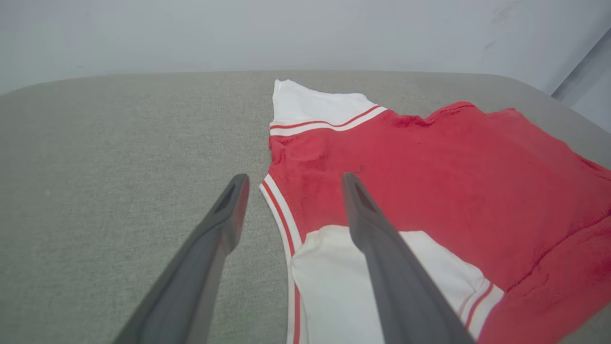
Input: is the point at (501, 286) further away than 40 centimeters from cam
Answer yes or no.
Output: No.
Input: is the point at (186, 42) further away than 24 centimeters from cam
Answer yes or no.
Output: Yes.
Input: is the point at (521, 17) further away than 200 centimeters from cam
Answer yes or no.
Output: No.
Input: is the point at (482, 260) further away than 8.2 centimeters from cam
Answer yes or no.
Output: Yes.
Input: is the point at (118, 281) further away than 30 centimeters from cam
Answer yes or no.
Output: No.
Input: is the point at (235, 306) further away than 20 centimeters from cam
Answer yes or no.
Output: No.
